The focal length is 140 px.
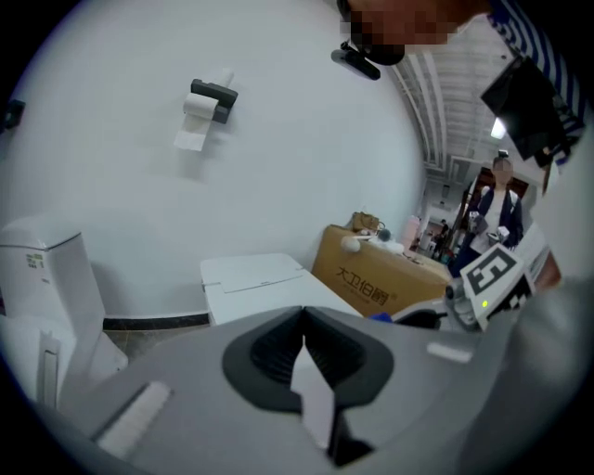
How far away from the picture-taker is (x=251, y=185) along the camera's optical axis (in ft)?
1.968

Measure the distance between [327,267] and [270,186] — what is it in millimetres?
643

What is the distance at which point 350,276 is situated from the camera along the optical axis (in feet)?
2.626

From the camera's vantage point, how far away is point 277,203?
0.712 m

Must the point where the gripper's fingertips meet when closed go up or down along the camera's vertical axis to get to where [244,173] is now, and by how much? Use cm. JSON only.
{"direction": "up", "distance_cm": 33.1}

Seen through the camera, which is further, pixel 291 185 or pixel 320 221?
pixel 320 221

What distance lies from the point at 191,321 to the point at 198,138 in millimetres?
892

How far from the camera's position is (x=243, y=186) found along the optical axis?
58.0 cm

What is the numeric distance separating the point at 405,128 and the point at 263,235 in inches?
92.59

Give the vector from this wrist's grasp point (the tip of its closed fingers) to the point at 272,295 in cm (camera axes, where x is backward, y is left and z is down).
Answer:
(-29.6, 9.3, 12.8)

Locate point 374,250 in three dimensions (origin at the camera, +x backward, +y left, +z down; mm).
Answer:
(-703, -403, 73)

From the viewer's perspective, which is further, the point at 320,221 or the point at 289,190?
the point at 320,221

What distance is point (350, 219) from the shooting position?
1.158 meters

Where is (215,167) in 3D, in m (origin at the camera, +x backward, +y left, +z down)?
(-0.482, 0.341, -0.281)

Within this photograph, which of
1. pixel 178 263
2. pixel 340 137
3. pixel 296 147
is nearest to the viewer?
pixel 178 263

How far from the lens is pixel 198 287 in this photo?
0.588m

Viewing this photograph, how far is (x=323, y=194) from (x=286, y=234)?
358 millimetres

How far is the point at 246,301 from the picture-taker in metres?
0.351

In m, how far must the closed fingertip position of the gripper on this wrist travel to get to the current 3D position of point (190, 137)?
0.605

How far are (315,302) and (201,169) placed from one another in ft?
2.134

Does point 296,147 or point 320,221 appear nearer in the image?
point 296,147

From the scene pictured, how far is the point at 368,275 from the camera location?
28.17 inches

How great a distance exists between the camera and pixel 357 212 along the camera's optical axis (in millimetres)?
1156

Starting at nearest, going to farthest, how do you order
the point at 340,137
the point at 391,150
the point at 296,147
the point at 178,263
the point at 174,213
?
the point at 174,213
the point at 178,263
the point at 296,147
the point at 340,137
the point at 391,150

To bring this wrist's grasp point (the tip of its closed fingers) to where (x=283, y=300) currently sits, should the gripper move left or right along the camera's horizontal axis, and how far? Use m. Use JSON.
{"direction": "left", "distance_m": 0.058}

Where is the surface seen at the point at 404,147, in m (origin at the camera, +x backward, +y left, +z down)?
(-1.495, -1.462, -1.249)

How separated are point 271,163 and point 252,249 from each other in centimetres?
44.2
